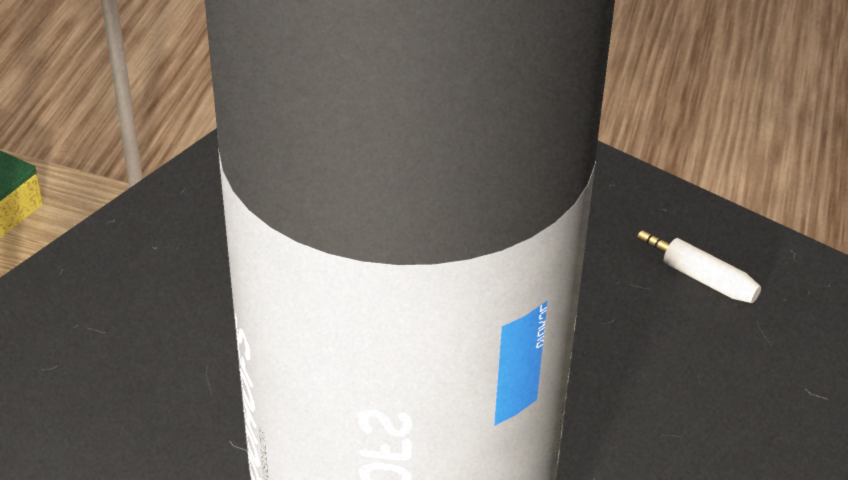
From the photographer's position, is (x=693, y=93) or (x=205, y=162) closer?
(x=205, y=162)

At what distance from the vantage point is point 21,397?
48.7 centimetres

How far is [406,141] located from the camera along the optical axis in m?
0.29

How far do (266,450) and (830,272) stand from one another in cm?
25.2

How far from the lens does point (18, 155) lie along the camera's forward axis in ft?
3.49

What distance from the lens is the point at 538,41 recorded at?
0.926 ft

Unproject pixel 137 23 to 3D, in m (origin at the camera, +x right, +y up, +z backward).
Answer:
(-0.235, 0.178, -1.205)

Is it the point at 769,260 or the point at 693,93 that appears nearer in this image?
the point at 769,260

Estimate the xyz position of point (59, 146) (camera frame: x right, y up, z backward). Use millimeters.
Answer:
(-269, 69, -1084)

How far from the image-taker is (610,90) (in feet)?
3.77

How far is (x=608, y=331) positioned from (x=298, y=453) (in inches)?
7.02

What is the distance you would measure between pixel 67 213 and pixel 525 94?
30.57 inches

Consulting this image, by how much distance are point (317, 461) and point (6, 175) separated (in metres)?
0.69

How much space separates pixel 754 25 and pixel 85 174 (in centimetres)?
56.0

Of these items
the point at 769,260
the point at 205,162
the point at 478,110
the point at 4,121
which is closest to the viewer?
the point at 478,110

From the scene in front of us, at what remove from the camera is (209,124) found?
1.11 m

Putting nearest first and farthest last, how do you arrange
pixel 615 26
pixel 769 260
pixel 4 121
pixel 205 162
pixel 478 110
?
pixel 478 110 → pixel 769 260 → pixel 205 162 → pixel 4 121 → pixel 615 26

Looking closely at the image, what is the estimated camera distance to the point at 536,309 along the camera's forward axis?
0.34 meters

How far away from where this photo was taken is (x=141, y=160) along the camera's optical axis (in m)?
1.07

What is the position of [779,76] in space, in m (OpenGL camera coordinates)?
(0.283, 0.130, -1.166)

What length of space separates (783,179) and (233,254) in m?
0.79

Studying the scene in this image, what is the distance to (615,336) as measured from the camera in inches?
20.19

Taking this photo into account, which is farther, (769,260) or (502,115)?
(769,260)
